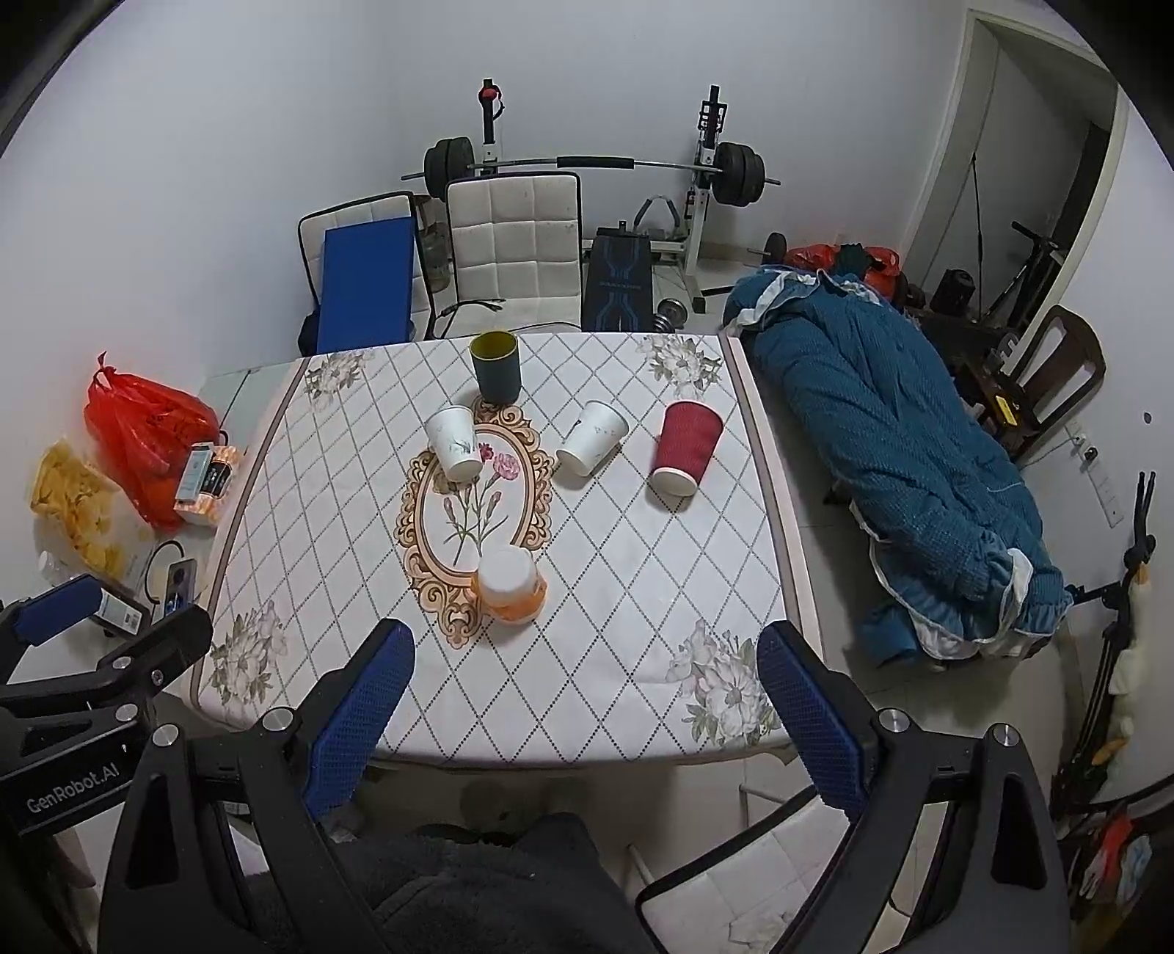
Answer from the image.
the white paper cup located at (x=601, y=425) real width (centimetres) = 6.8
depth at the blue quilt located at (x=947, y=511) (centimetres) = 99.8
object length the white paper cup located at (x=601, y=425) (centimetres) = 11.8
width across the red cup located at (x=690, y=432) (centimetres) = 8.3
